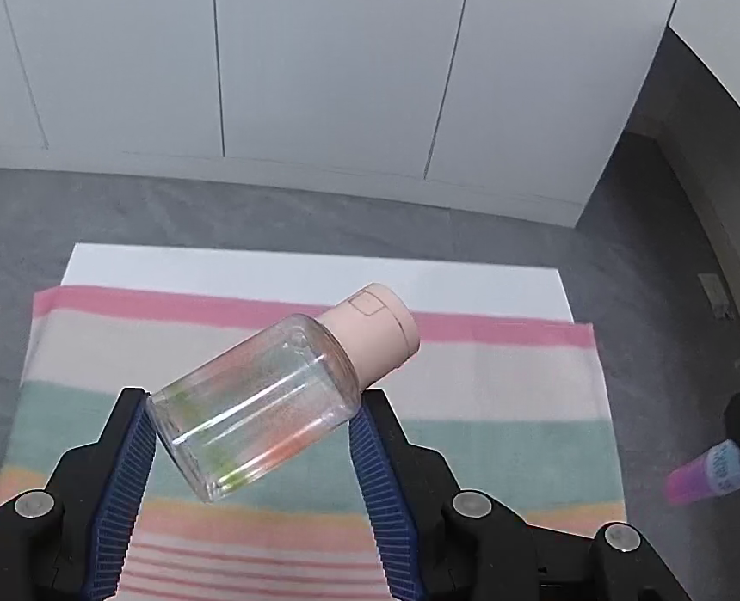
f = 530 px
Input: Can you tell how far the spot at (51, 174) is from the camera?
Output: 46.0 in
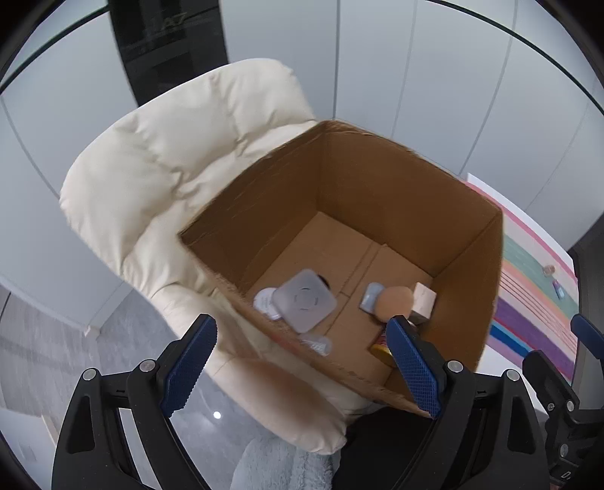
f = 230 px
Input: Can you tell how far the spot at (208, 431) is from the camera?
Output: 23.7 in
